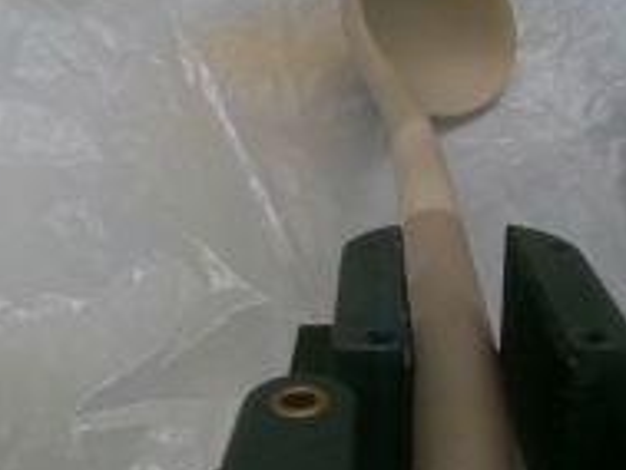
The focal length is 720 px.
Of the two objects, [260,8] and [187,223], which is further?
[260,8]

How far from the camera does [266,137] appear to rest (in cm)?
24.5

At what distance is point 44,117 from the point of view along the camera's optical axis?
0.239 meters

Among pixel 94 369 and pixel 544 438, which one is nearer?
pixel 544 438

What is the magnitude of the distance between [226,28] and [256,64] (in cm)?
2.3

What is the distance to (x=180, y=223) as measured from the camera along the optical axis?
0.219 metres

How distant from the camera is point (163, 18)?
27.7 centimetres

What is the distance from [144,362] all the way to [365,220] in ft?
0.265

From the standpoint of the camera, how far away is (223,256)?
0.213 m

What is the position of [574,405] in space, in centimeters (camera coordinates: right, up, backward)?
(2.7, -1.7, -7.1)

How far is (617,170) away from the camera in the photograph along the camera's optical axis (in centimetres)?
25.8

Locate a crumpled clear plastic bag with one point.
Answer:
(14,183)

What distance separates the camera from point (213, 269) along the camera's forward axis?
0.209 meters

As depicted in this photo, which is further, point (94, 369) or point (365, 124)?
point (365, 124)

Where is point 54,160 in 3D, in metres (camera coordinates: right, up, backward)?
(-0.078, 0.023, -0.228)

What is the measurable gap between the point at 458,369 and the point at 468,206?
156 mm

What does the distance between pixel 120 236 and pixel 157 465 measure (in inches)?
2.75

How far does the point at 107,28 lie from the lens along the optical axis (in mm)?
270

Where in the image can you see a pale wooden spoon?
(432,1)
